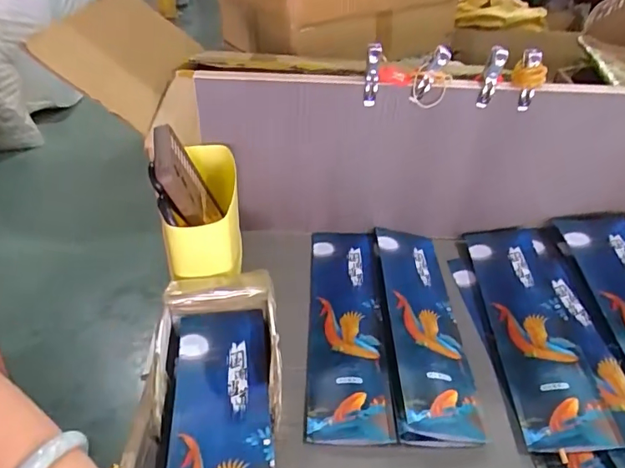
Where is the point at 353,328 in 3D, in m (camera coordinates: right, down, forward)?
(0.041, 0.096, 0.494)

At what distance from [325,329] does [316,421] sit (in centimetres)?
10.0

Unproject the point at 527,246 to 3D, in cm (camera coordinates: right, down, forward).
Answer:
(25.7, 1.4, 58.1)

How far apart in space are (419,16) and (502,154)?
22.68 inches

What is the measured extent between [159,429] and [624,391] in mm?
393

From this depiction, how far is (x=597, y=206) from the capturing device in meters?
0.58

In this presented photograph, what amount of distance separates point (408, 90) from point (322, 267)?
0.722 feet

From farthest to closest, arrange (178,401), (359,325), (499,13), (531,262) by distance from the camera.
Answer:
(499,13) > (531,262) > (359,325) > (178,401)

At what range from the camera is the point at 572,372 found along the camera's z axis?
44.3 centimetres

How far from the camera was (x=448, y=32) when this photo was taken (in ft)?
3.54

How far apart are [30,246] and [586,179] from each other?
1.83 m

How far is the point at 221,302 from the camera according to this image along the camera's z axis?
45.5cm

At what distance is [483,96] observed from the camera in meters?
0.50

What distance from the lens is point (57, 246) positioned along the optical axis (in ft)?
5.81

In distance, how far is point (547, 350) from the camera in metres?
0.46

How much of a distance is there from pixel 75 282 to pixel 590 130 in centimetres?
159.7

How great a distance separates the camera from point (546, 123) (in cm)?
51.4

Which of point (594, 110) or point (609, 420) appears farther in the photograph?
point (594, 110)

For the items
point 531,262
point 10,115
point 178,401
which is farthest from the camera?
point 10,115

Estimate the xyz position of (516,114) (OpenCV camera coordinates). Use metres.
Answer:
(0.215, -0.125, 0.513)

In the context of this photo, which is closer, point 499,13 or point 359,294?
point 359,294

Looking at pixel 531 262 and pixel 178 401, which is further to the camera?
pixel 531 262

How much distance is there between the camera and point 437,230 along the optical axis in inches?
24.11
